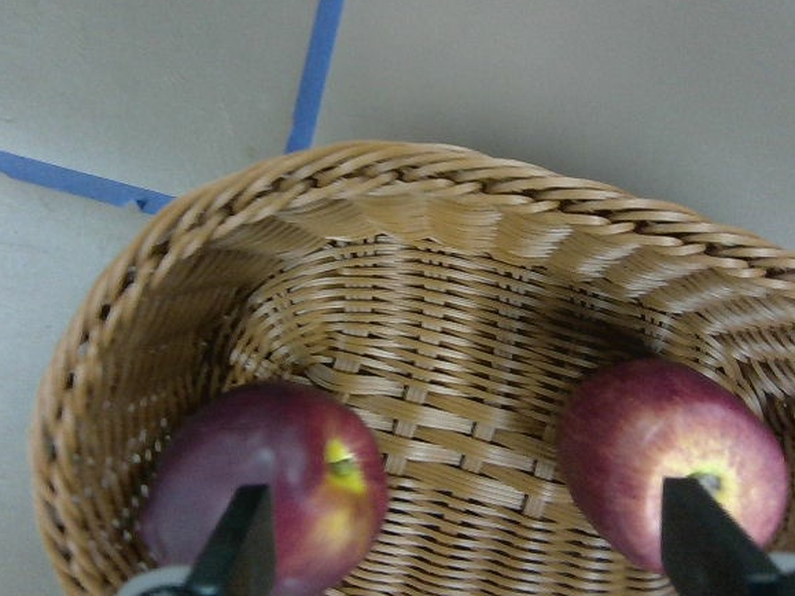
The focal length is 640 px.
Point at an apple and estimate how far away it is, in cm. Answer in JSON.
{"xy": [647, 420], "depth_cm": 22.7}
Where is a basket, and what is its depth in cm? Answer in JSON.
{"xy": [442, 286], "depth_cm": 26.2}
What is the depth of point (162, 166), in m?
0.27
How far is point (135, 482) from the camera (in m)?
0.24
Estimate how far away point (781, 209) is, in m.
0.28
